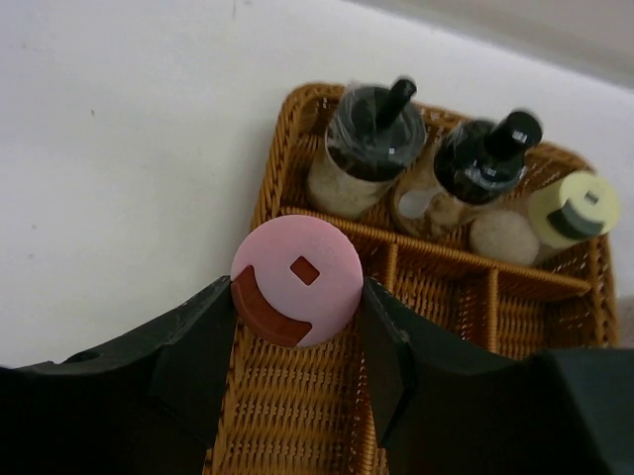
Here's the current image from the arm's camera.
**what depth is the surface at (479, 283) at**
12.2 in

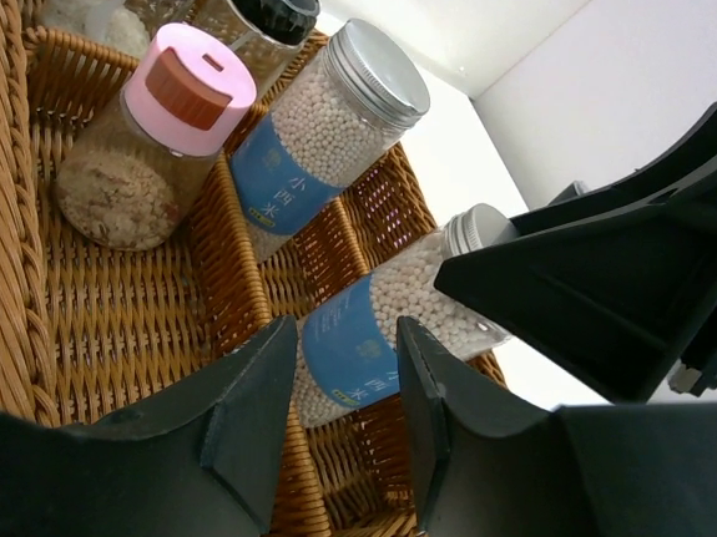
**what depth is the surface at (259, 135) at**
10.1 in

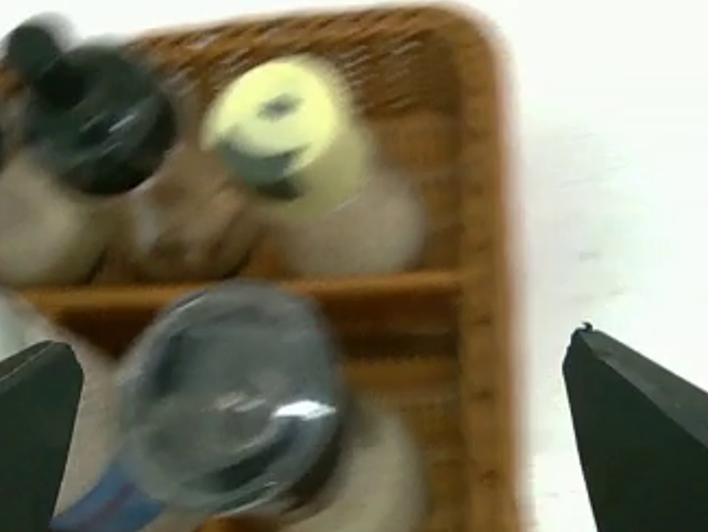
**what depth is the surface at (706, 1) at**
15.6 in

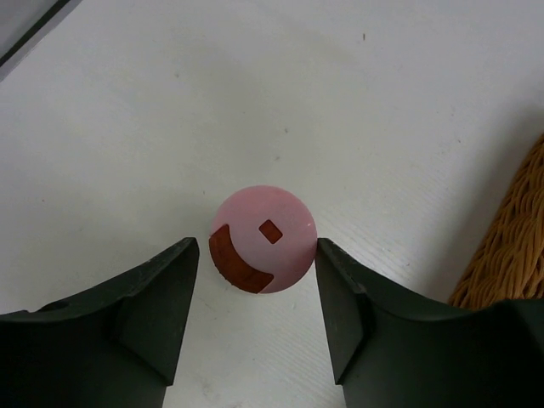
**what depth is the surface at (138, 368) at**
3.2 in

